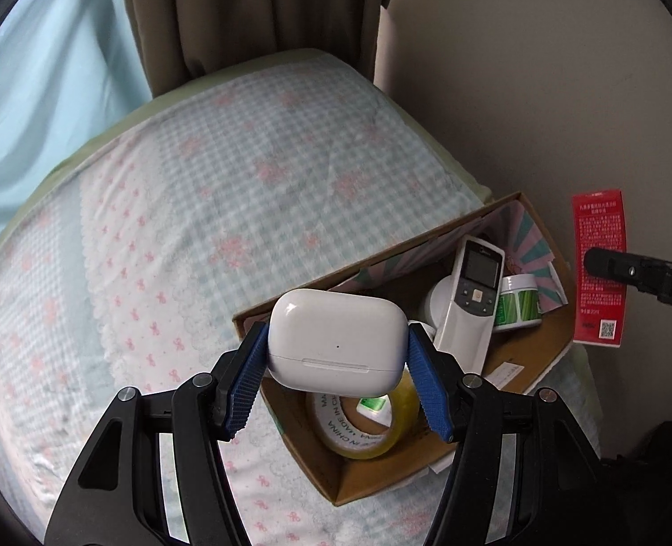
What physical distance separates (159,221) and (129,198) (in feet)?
0.288

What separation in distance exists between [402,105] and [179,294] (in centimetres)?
69.1

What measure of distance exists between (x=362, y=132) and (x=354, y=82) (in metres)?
0.141

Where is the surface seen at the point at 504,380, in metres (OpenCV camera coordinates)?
(0.161, 0.106, 0.214)

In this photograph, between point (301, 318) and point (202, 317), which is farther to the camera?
point (202, 317)

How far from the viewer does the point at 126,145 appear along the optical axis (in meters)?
0.343

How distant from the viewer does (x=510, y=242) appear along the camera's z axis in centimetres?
28.9

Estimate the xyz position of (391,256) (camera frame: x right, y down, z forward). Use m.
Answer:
(0.045, -0.014, 0.218)

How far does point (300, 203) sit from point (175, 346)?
0.234 m

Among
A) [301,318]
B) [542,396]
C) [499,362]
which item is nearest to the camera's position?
[542,396]

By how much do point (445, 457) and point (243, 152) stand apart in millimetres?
436

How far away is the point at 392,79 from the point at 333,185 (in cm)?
49.7

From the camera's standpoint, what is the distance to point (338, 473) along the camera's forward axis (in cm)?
19.5

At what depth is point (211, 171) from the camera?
1.125 ft

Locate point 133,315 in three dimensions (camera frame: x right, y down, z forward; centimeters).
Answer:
(-25.8, 5.8, 27.7)

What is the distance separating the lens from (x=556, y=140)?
1.050 feet

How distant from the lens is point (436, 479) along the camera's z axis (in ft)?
0.778

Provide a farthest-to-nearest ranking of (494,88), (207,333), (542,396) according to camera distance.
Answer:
(494,88) > (207,333) > (542,396)

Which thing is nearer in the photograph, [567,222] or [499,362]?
[499,362]

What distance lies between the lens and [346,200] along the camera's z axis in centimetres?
34.0

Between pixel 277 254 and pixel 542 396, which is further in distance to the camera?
pixel 277 254

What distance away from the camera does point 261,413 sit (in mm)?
262

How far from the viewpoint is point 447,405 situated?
67mm
